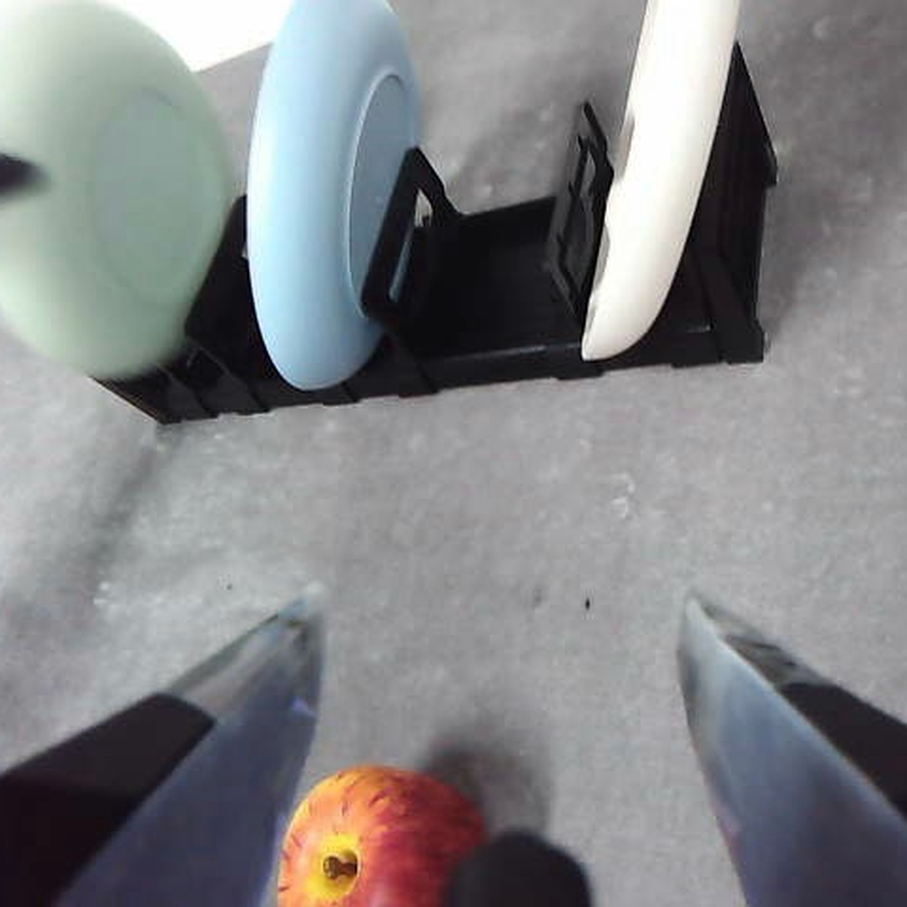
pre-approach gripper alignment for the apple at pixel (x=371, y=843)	4.5 cm left, 15.6 cm down
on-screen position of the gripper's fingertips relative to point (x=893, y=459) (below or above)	below
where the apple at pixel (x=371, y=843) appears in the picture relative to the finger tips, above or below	below
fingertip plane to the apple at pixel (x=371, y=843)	10.6 cm
